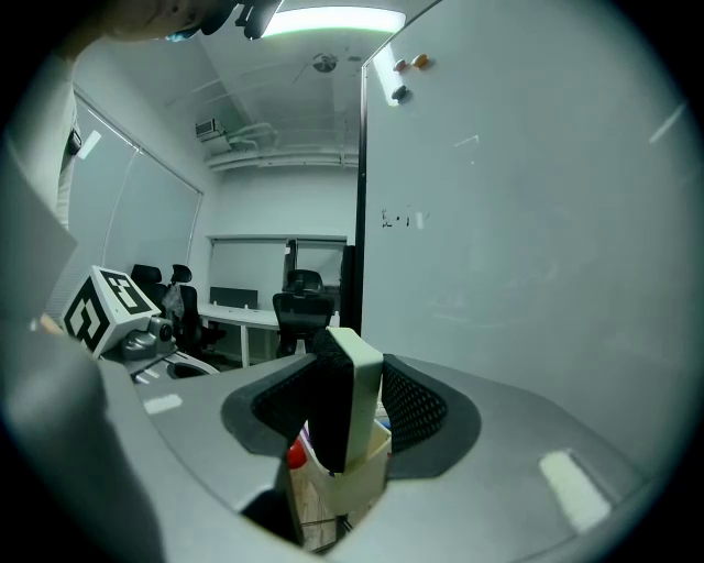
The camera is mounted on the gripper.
<question>Can you tell how far pixel (238, 172) is from the camera, in meters? Reply in plain English.</question>
<answer>The depth at pixel (238, 172) is 2.12 metres.</answer>
<question>Can you tell how far pixel (249, 236) is from the camera, in meters? Reply in plain English.</question>
<answer>The depth at pixel (249, 236) is 2.10 metres.</answer>
<question>Can you tell how far pixel (284, 278) is from the camera, in meters? Reply in plain English.</question>
<answer>The depth at pixel (284, 278) is 2.15 metres.</answer>
<question>Can you tell how far pixel (237, 139) is from the camera, in meters? Reply in plain English.</question>
<answer>The depth at pixel (237, 139) is 1.67 metres.</answer>
<question>Can you tell how far pixel (356, 406) is from the camera, in meters? Reply in plain English.</question>
<answer>The depth at pixel (356, 406) is 0.09 metres.</answer>
